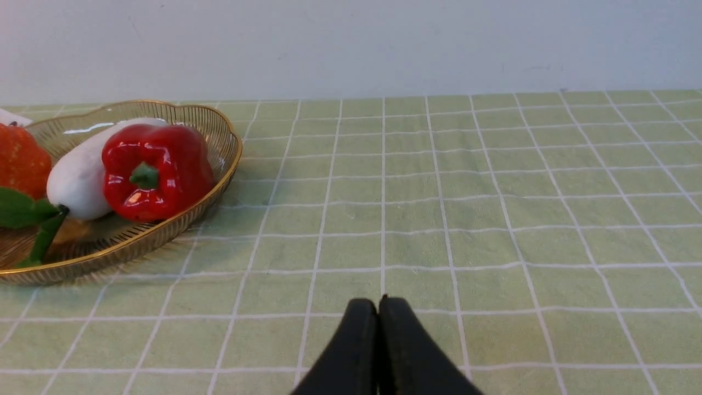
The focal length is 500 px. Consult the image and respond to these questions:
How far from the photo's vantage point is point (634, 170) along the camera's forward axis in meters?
0.426

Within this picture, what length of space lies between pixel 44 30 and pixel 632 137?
24.56 inches

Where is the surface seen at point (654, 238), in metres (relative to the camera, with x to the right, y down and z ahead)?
(0.208, 0.023, 0.356)

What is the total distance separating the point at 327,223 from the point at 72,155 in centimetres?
21.4

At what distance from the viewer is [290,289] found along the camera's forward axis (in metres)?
0.339

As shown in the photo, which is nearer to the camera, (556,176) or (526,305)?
(526,305)

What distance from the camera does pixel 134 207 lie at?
1.220ft

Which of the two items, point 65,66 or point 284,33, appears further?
point 65,66

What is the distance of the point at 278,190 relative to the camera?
0.438m

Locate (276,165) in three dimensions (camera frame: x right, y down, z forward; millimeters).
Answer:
(-82, -39, 475)

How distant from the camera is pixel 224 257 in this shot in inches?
14.58

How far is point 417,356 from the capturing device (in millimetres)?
87

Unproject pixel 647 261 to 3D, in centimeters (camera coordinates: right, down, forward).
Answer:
(19.3, 3.7, 33.8)

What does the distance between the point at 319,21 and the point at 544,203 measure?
30.0 centimetres

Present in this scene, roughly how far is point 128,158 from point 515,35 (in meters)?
0.396

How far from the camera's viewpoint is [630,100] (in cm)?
53.0

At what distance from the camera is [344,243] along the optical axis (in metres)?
0.373

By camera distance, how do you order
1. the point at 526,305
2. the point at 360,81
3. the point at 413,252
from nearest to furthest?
the point at 526,305, the point at 413,252, the point at 360,81

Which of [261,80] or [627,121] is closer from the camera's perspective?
[627,121]

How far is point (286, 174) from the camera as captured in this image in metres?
0.460

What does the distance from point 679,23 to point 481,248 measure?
1.161 feet

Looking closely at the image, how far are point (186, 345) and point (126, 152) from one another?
0.502ft

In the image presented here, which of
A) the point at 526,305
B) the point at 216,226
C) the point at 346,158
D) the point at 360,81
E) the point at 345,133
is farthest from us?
the point at 360,81
